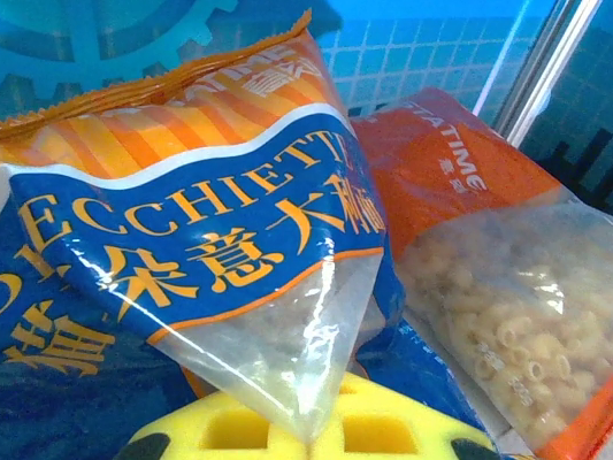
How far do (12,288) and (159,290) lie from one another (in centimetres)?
3.2

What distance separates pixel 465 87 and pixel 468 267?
18.40 inches

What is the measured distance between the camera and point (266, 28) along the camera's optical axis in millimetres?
414

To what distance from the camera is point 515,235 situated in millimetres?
262

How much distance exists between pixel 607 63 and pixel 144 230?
70.2 cm

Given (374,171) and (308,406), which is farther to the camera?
(374,171)

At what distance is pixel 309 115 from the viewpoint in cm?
11.0

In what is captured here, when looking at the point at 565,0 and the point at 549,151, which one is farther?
the point at 549,151

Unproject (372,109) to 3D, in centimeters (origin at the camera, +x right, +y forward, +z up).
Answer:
(8.2, 56.0, 15.1)

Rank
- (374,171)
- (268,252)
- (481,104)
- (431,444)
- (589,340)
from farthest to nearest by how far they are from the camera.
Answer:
(481,104) > (374,171) > (589,340) > (268,252) > (431,444)

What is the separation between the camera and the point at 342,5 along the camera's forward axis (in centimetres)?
43.9

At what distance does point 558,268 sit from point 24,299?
0.247m

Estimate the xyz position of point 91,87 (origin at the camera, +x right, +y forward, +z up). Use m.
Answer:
(-0.179, 0.368, 0.118)

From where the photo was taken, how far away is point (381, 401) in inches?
2.88

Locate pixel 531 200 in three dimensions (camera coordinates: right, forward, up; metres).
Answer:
(0.149, 0.296, 0.019)

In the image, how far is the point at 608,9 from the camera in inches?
22.54

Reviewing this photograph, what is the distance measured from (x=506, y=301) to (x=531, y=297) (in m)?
0.016

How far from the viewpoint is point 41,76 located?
342mm

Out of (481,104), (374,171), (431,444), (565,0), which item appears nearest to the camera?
(431,444)

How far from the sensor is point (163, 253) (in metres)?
0.081

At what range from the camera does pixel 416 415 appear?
0.069 metres

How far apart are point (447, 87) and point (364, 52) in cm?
17.2

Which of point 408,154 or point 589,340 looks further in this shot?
point 408,154
